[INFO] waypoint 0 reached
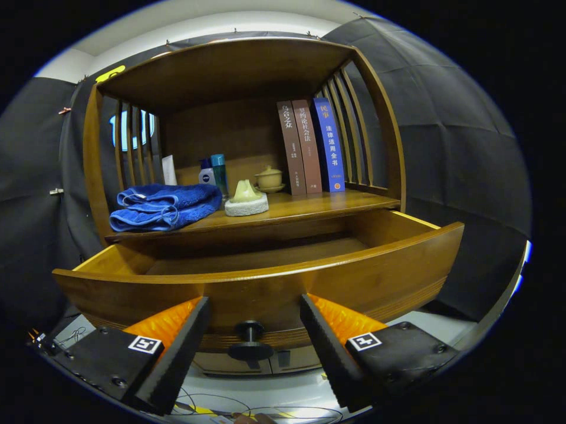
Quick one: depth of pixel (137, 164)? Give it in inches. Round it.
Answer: 15 in
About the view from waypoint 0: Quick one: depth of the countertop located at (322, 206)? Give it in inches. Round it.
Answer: 12 in
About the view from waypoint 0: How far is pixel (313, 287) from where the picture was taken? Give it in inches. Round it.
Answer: 6 in
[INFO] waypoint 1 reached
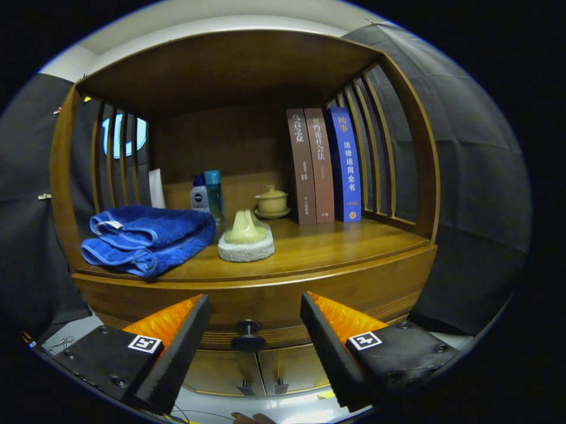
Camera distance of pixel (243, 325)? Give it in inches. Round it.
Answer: 7 in
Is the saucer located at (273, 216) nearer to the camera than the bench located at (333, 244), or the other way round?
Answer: the bench
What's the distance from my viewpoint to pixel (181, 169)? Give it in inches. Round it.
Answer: 18 in
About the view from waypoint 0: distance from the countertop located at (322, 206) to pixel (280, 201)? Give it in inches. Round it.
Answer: 4 in
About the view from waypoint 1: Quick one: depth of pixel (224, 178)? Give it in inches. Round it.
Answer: 19 in
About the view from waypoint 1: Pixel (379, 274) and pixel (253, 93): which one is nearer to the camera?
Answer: pixel (379, 274)
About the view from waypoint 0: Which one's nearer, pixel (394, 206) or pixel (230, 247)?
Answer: pixel (394, 206)
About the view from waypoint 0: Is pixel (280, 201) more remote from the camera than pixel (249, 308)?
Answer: yes
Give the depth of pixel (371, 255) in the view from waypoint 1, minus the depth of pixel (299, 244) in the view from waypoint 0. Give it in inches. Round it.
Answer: -9 in
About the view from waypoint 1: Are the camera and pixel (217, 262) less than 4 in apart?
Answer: no
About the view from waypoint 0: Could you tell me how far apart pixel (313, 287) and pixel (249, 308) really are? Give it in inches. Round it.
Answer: 2 in
